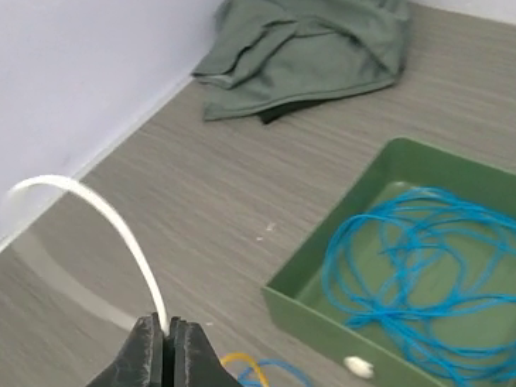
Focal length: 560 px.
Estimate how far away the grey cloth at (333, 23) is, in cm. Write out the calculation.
Physical size: about 23.0 cm
Endpoints: (214, 46), (409, 9)
Size in pixels = sqrt((409 - 214)^2 + (46 - 9)^2) = 198 px
Depth = focal length * physical size / size in pixels = 560 * 23.0 / 198 = 65.1 cm
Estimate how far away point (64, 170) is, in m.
0.73
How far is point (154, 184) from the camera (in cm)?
63.1
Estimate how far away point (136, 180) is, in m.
0.64
